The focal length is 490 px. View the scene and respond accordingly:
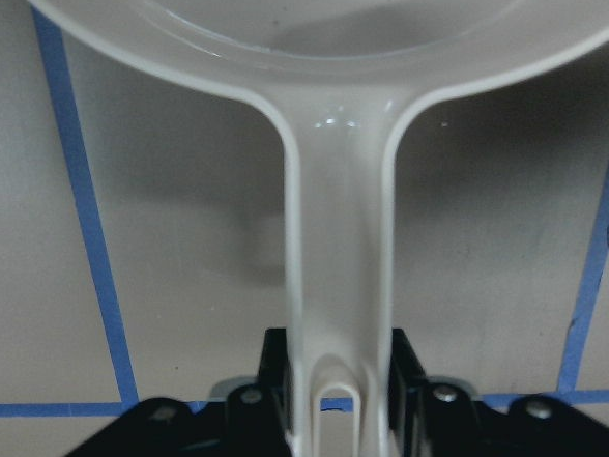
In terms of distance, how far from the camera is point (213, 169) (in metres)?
0.211

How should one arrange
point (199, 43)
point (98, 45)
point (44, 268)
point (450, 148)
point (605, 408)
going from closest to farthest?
point (98, 45), point (199, 43), point (450, 148), point (44, 268), point (605, 408)

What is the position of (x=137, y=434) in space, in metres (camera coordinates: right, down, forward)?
(-0.033, 0.041, 0.094)

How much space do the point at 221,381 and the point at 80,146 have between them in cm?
13.7

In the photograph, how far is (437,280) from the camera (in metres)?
0.233

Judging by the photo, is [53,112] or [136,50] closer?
[136,50]

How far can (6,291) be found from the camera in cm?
23.5

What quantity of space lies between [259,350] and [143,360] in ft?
0.200

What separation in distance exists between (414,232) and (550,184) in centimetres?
6.3

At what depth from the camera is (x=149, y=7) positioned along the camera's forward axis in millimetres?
179

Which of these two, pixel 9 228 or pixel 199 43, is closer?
pixel 199 43

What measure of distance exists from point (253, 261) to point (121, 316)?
0.073 metres

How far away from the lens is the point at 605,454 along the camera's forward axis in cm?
8.7

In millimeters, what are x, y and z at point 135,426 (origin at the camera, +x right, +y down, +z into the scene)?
(-34, 40, 97)

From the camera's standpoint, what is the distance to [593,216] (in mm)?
221

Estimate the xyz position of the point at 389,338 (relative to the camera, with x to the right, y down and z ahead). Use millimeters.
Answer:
(25, 33, 144)

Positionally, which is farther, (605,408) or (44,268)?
(605,408)

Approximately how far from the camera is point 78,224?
8.71 inches

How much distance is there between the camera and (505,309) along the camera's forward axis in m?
0.240

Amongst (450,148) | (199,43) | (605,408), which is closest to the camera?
(199,43)

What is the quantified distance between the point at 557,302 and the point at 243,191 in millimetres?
162

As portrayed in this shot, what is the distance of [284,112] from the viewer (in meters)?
0.141

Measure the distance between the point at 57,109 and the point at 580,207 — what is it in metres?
0.232
